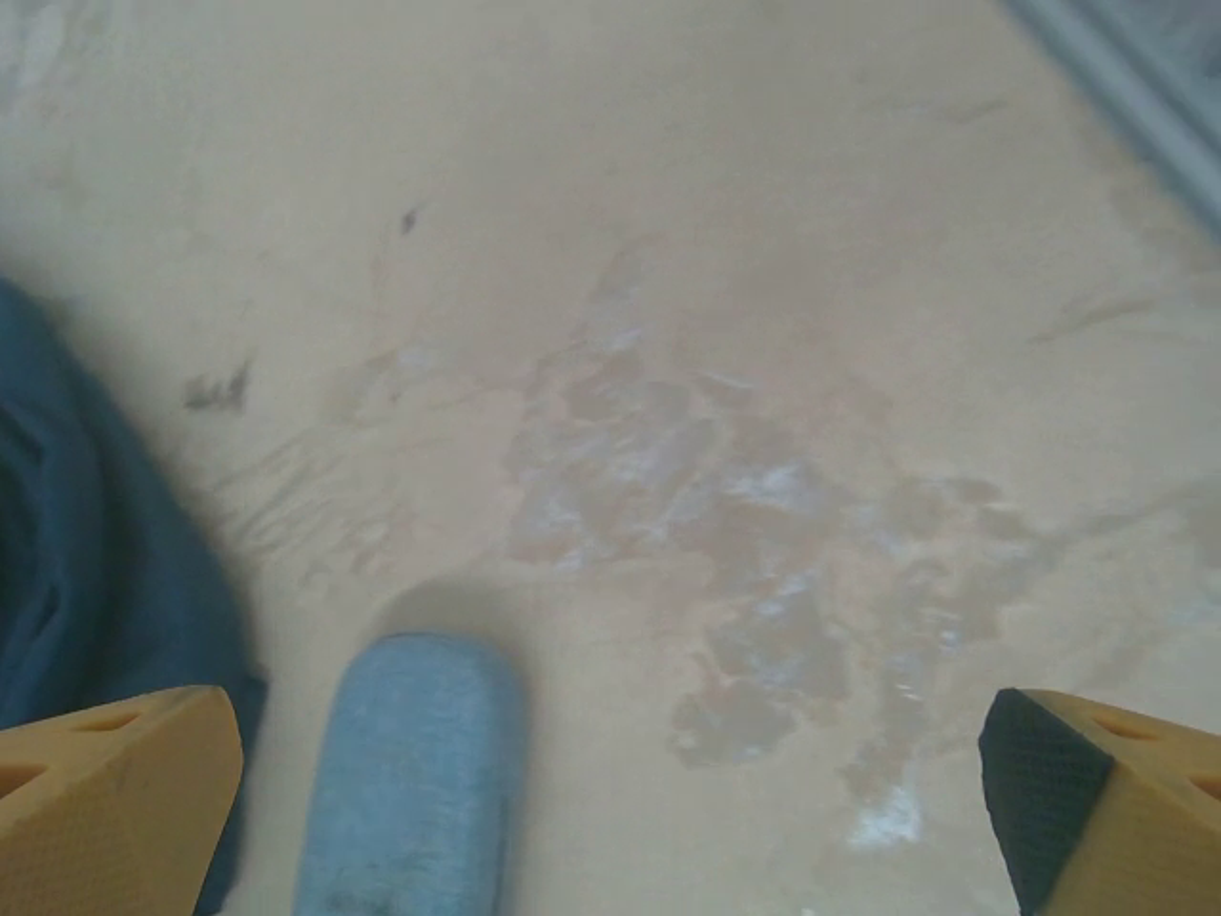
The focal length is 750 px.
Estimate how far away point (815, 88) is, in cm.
26.4
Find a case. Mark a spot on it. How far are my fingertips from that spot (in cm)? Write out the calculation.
Where the fingertips would meet: pixel (611, 724), depth ~ 9.4 cm
Case: pixel (409, 764), depth ~ 21.3 cm
Forward = object depth - fingertip depth = 21.3 - 9.4 = 11.9 cm
Right of the fingertips ~ -5.7 cm
Down from the fingertips ~ 5.5 cm
Straight-line distance = sqrt(forward**2 + right**2 + down**2) = sqrt(11.9**2 + (-5.7)**2 + 5.5**2) = 14.3 cm
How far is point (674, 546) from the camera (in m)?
0.244
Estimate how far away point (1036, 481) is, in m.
0.225
